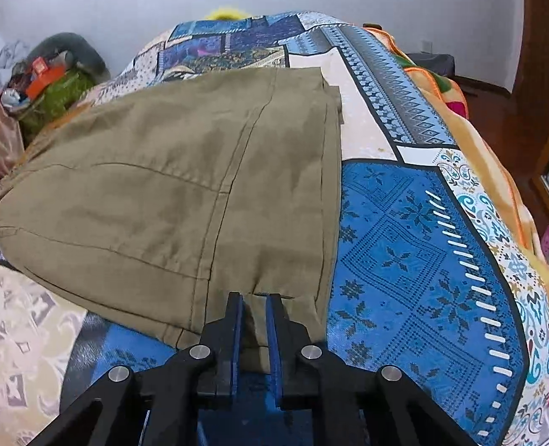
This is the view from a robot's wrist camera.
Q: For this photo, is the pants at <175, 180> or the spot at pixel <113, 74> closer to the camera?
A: The pants at <175, 180>
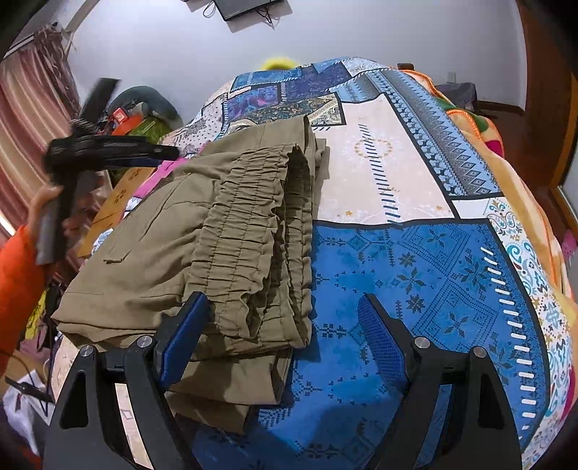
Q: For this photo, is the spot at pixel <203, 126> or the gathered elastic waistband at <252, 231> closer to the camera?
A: The gathered elastic waistband at <252, 231>
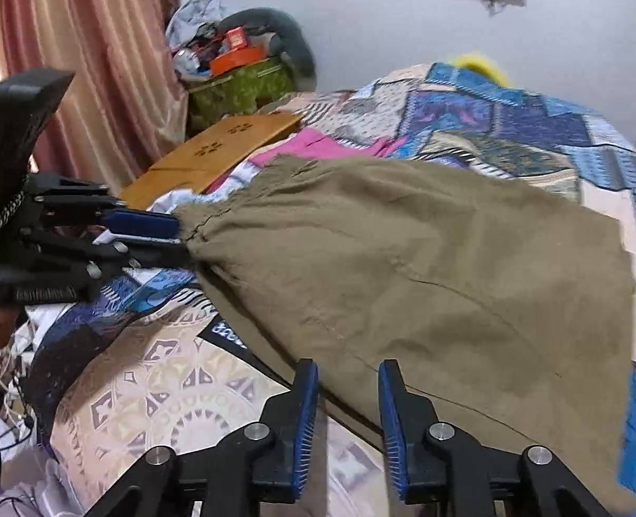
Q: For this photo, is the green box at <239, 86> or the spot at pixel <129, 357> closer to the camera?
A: The spot at pixel <129, 357>
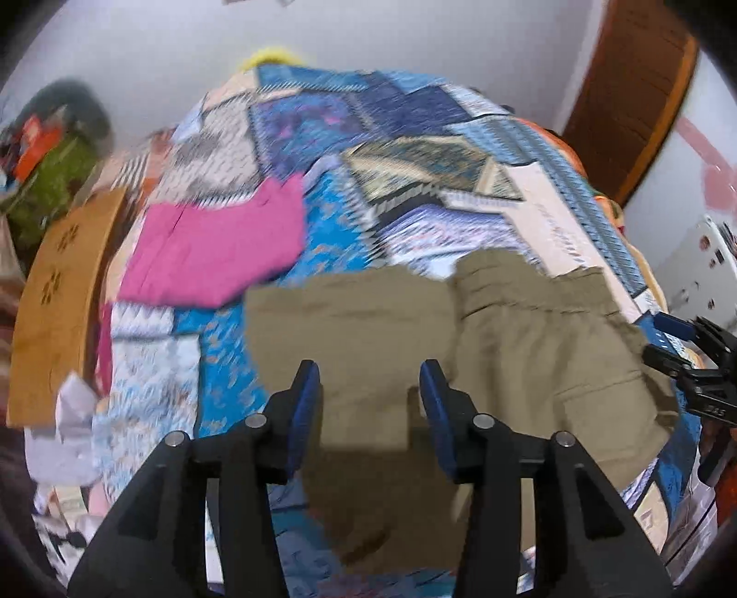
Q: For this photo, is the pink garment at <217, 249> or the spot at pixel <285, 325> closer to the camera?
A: The spot at pixel <285, 325>
